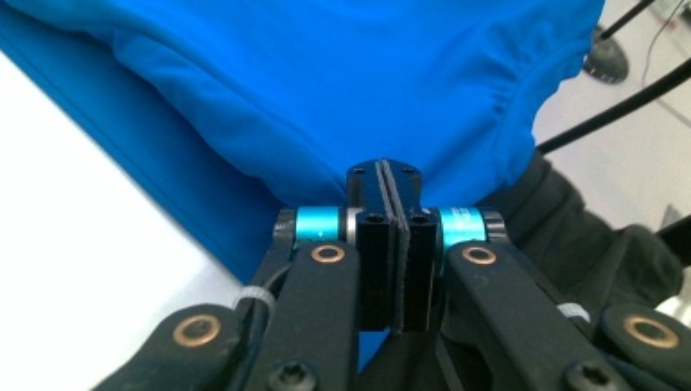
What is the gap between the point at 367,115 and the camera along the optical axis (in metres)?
0.175

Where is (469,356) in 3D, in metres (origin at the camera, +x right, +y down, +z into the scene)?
(0.023, 0.029, 0.071)

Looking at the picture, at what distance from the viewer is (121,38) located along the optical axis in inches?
5.38

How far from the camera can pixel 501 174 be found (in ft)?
0.587

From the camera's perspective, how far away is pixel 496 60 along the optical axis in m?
0.210

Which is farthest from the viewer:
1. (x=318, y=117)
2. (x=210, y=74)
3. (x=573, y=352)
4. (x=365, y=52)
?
(x=365, y=52)

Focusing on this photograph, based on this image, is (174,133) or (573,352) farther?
(174,133)

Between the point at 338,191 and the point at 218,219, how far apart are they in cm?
4.4

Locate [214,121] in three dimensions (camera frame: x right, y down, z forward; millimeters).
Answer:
(-44, -25, 132)

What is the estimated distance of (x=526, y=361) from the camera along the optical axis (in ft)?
0.162

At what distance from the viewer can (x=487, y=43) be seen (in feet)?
0.697

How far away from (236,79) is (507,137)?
127 millimetres

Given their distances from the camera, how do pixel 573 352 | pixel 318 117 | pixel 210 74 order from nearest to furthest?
1. pixel 573 352
2. pixel 210 74
3. pixel 318 117

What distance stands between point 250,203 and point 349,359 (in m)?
0.107

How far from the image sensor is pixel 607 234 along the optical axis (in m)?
0.315

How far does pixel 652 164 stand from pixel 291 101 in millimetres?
1795

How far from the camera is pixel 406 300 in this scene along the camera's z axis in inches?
3.38

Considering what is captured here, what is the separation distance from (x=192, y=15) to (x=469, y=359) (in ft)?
0.525

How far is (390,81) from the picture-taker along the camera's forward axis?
18.5cm

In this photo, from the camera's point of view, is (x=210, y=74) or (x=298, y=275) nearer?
(x=298, y=275)

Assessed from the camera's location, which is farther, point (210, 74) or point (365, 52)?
point (365, 52)

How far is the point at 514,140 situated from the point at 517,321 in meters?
0.149

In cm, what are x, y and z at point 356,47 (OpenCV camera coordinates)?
(0.5, -7.1, 18.6)
